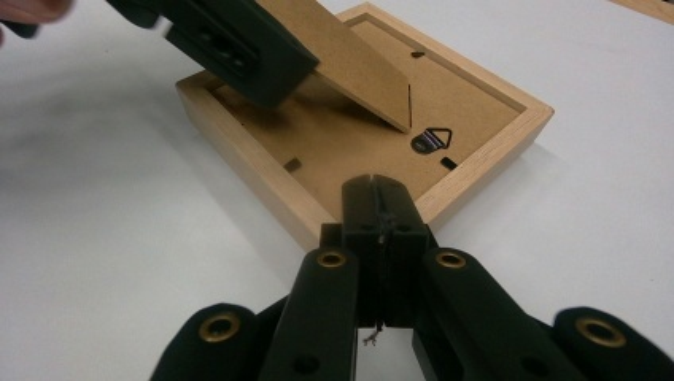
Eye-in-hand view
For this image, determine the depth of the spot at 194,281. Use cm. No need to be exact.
13 cm
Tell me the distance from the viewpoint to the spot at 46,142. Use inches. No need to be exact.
7 in
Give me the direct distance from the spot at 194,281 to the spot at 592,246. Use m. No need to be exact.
0.16 m
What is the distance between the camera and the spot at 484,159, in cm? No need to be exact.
13 cm
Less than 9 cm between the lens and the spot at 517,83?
No
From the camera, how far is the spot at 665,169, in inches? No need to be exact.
7 in
